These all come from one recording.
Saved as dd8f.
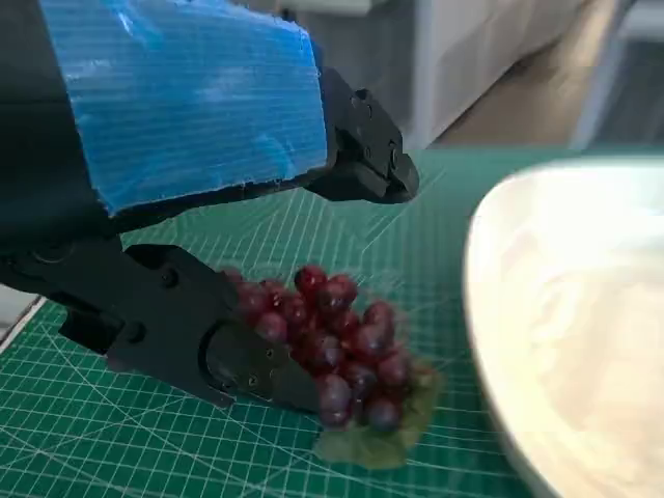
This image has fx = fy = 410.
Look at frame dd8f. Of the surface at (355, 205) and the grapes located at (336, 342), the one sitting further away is the surface at (355, 205).
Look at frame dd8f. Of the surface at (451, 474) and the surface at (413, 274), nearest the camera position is the surface at (451, 474).
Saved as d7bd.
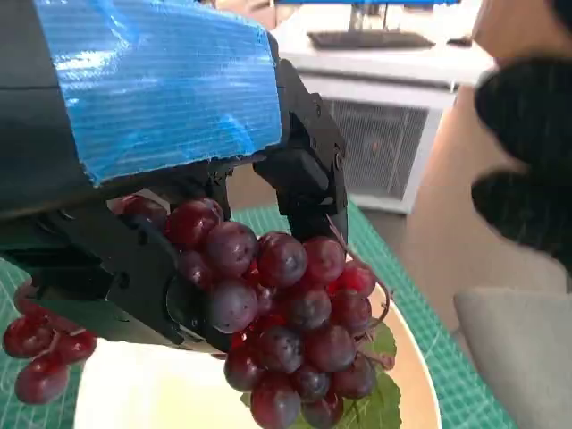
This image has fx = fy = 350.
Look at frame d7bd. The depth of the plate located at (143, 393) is 26.1 cm.
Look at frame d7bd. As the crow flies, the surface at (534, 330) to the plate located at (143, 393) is 79.4 cm.
